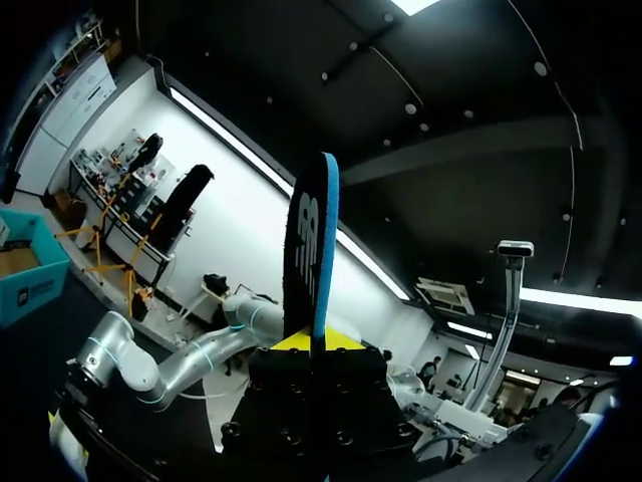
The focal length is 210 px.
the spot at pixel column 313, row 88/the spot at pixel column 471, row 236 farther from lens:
the spot at pixel column 471, row 236
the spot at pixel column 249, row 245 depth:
3.05 meters
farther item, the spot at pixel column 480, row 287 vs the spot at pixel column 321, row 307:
the spot at pixel column 480, row 287
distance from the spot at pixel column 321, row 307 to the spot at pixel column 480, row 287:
4.18 meters
